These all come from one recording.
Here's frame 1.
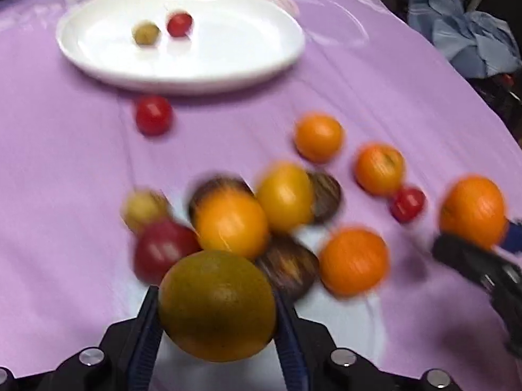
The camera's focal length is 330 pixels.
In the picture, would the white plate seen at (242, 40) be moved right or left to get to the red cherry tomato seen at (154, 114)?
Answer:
Left
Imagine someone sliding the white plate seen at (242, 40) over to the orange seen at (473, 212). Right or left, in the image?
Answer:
Right
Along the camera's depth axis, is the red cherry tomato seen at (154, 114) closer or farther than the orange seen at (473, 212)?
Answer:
Farther
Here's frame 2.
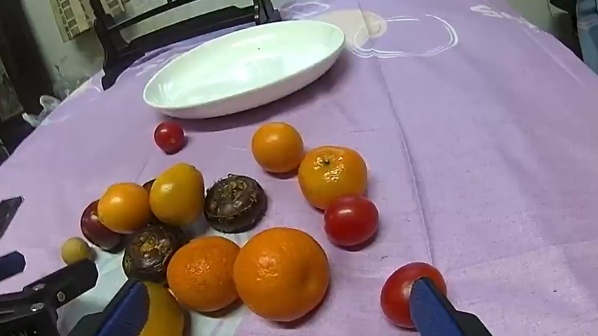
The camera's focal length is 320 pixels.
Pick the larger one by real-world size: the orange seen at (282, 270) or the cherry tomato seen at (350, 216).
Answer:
The orange
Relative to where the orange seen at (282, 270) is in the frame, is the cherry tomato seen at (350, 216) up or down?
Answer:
Up
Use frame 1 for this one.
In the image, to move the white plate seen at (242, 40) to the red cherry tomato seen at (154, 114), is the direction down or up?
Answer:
Down
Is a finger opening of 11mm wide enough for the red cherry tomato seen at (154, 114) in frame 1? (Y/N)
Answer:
N
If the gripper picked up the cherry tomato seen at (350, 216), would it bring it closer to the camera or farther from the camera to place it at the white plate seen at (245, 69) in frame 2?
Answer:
Farther
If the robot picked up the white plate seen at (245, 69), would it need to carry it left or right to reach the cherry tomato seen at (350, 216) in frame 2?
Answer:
Right
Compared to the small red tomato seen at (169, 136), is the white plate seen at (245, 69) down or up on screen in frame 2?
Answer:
Up
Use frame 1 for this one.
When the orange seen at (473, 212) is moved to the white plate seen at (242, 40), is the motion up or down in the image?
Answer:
Up
